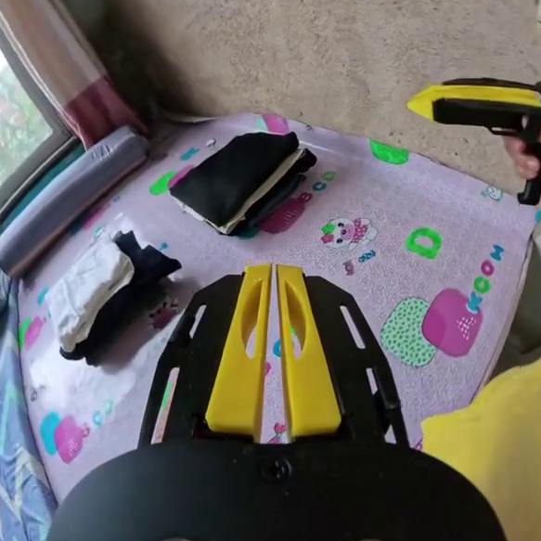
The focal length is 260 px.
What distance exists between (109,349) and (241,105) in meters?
1.23

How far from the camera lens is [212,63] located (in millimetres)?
1031

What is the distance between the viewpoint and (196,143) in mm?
1377

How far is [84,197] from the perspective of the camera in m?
1.26

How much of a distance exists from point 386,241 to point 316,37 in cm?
70.4

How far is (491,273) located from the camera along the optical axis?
1.888ft

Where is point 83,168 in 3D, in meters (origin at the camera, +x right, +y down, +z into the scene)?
(-1.070, -0.571, 1.213)

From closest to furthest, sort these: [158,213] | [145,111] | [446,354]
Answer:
1. [446,354]
2. [158,213]
3. [145,111]

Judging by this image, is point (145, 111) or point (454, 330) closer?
point (454, 330)

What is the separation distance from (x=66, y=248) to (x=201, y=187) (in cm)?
93.7

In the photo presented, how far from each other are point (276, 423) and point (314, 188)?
768mm

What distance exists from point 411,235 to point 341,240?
0.719 ft

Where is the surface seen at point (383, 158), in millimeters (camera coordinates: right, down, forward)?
(412, -415, 858)

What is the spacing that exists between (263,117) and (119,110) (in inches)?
40.44

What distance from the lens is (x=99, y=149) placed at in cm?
127.0

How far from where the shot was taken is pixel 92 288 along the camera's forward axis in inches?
27.96

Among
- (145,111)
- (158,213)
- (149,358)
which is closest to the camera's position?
(149,358)

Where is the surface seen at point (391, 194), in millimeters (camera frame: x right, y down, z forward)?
(412, -263, 821)

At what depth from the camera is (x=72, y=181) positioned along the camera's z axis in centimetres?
117.6

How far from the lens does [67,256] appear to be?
3.751 feet

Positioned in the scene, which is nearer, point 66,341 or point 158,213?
point 66,341

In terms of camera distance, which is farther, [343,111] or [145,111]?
[145,111]

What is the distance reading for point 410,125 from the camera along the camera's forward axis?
0.68 metres
